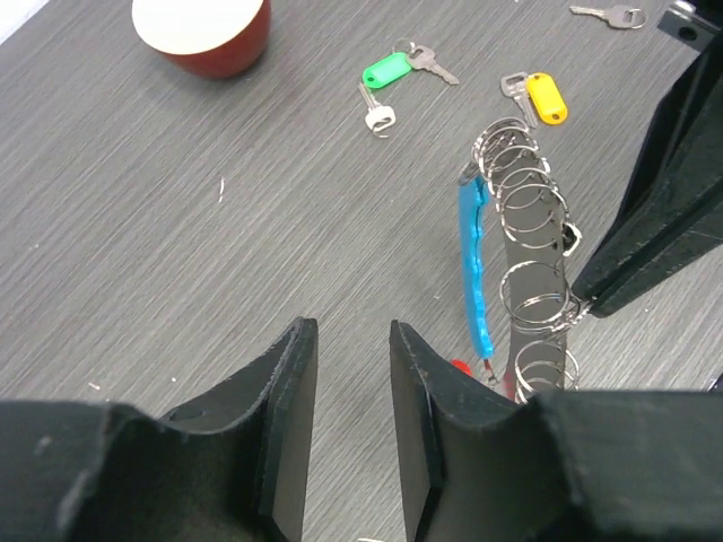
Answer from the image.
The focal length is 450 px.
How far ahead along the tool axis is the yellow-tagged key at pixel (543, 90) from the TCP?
256 mm.

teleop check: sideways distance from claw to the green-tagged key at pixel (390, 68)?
Right by 30 mm.

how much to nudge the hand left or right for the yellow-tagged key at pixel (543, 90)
Right by 151 mm.

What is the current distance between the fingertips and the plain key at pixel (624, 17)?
387 mm.

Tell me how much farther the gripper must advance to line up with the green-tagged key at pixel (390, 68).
298 mm.

